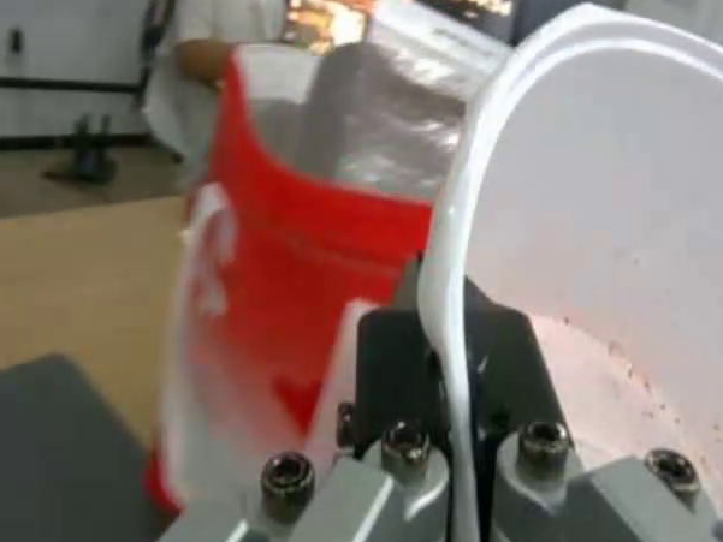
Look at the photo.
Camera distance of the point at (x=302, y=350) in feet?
0.9 feet
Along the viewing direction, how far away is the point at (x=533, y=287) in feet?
0.7 feet
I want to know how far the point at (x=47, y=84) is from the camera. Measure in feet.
9.5 feet
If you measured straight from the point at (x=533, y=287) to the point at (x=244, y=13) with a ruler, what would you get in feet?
6.9 feet
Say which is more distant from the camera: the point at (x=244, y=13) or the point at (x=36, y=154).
the point at (x=36, y=154)
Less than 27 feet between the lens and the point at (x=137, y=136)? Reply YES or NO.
YES
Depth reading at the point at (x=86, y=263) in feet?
2.4 feet
